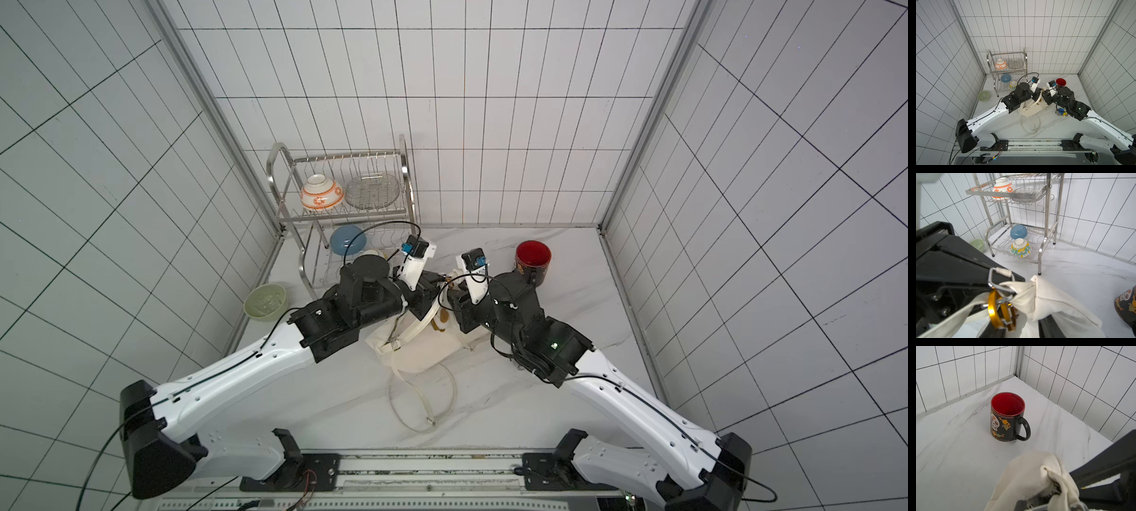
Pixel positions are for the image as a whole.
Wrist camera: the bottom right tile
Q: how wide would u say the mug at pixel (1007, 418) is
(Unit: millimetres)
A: 91 mm.
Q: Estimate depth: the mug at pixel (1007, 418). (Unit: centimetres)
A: 43.0 cm.
